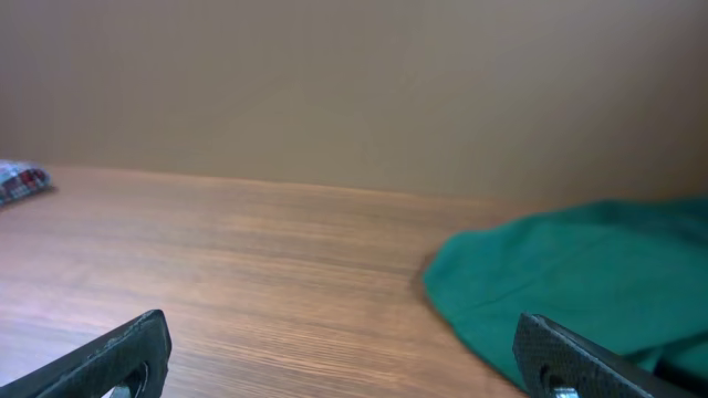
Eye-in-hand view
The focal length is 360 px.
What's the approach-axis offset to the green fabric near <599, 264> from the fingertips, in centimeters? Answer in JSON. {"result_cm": 21.6}
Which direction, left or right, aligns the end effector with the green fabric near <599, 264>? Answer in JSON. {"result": "right"}
